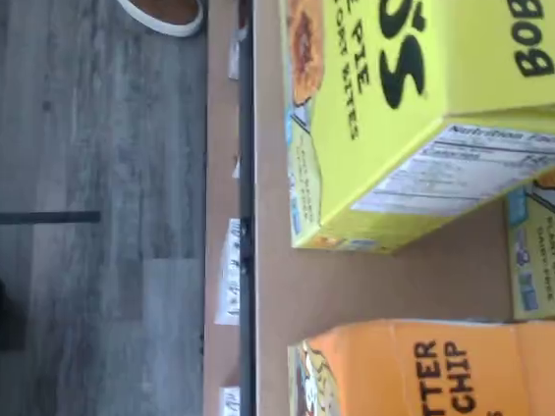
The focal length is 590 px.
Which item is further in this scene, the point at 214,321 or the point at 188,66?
the point at 188,66

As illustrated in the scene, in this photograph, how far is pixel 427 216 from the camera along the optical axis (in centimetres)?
21.7

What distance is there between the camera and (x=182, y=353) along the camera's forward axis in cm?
94.6

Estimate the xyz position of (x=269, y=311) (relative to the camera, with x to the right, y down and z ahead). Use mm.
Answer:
(-4, 47, 268)

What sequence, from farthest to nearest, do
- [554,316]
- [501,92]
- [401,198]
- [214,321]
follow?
1. [214,321]
2. [554,316]
3. [401,198]
4. [501,92]

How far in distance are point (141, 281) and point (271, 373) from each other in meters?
0.74

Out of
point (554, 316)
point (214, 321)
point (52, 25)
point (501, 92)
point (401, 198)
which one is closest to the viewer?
point (501, 92)

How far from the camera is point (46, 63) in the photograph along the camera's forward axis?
105.7cm

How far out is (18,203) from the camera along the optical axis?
97.9 cm

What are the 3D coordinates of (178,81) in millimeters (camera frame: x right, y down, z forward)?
(-179, -228, 1081)

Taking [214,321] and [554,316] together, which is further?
[214,321]

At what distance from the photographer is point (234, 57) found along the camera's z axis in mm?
988

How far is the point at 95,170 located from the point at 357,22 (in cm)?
89.0

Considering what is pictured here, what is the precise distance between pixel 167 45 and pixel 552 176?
3.086 ft

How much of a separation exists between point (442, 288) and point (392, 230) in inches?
2.49

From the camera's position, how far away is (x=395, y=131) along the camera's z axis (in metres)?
0.16

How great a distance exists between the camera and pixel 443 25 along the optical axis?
14.1cm

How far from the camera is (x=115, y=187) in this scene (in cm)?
100.9

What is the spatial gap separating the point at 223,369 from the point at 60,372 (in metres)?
0.26

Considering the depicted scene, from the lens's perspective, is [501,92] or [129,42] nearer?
[501,92]

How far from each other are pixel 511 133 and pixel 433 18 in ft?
0.11

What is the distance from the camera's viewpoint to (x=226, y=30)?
3.399 feet

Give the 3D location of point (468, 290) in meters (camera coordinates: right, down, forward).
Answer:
(0.092, 0.040, 0.284)
